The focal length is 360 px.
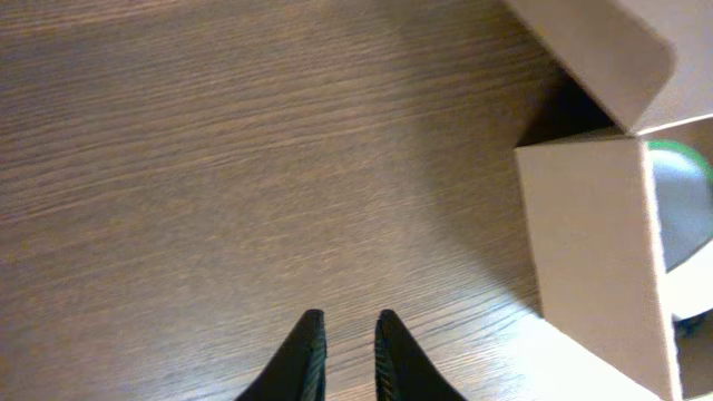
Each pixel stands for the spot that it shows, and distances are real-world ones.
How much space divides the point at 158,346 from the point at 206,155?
0.14m

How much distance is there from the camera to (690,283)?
263 millimetres

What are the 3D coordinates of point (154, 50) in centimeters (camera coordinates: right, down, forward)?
(-13.0, -9.6, 22.9)

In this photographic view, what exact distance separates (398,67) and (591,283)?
18.0 centimetres

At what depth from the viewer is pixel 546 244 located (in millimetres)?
248

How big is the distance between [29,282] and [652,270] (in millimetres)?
358

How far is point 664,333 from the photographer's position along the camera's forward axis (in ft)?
0.55

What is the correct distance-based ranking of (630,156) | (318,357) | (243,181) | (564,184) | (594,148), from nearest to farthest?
(318,357) < (630,156) < (594,148) < (564,184) < (243,181)

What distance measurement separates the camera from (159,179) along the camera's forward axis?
236 mm

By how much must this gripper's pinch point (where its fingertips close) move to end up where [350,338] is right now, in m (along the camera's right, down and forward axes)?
(-0.004, 0.064, 0.162)

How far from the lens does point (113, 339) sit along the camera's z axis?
9.50 inches

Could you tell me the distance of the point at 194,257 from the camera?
242 mm

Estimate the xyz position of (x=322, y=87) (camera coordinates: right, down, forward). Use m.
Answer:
(-0.023, -0.076, 0.241)

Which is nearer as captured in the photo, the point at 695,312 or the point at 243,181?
the point at 243,181

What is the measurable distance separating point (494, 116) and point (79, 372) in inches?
13.12

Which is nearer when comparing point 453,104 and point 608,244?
point 608,244

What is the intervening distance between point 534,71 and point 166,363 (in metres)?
0.33

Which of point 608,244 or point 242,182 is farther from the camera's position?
point 242,182

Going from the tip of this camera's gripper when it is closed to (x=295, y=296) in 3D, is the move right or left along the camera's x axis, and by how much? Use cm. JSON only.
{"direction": "left", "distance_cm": 4.2}

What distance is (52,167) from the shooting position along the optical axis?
0.750 ft

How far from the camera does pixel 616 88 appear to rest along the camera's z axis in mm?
172

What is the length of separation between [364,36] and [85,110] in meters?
0.19

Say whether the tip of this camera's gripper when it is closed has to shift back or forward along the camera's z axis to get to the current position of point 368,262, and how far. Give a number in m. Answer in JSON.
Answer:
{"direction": "forward", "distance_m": 0.159}

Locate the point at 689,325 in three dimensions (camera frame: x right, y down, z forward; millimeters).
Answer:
(255, 96, 275)

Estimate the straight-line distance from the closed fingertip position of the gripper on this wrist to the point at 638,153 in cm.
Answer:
15.6

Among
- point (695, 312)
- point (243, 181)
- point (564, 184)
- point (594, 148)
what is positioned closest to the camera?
point (594, 148)

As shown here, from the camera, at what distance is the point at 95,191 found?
0.762 ft
